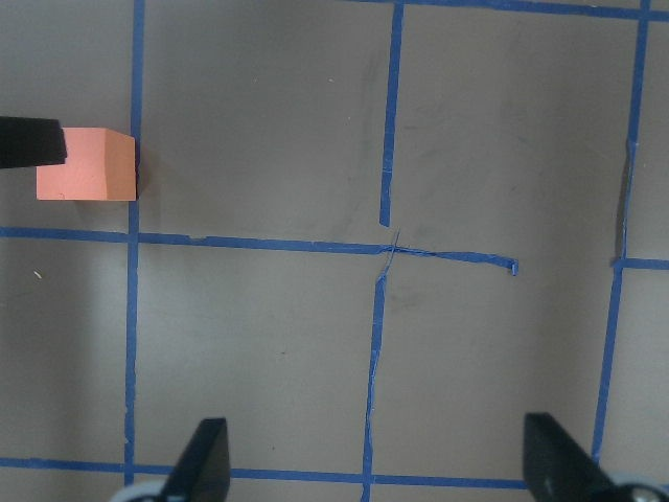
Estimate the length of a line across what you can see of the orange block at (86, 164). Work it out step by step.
Physical span ≈ 6.0 cm
Edges: (86, 128), (86, 199)
Apparent span = 199 - 128 = 71 px
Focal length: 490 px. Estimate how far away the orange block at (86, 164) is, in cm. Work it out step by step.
Distance from the camera = focal length × physical span / apparent span = 490 × 6.0 / 71 = 41.4 cm
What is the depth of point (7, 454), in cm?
49.6
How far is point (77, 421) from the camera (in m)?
0.494
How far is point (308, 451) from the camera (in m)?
0.501
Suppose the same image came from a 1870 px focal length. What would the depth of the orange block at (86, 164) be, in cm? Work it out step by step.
Distance from the camera = focal length × physical span / apparent span = 1870 × 6.0 / 71 = 158.0 cm
